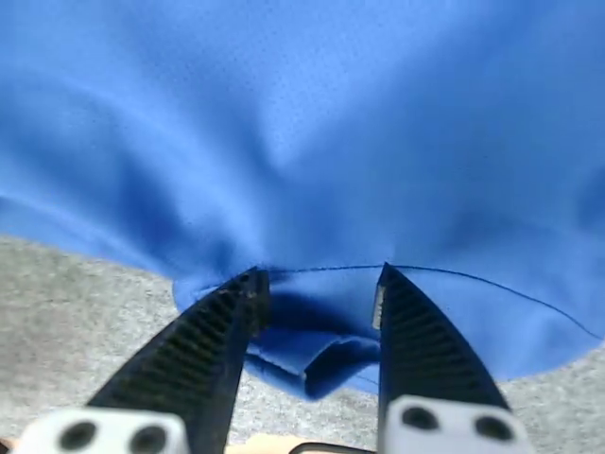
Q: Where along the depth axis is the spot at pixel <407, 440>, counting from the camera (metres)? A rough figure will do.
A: 0.07 m
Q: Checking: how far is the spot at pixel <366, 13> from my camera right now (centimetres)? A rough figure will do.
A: 10 cm
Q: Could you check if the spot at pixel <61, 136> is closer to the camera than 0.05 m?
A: no
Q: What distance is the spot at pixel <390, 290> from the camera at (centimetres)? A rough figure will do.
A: 12 cm
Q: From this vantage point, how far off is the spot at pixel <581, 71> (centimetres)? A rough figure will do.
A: 10 cm
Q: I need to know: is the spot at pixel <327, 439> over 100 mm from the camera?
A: yes
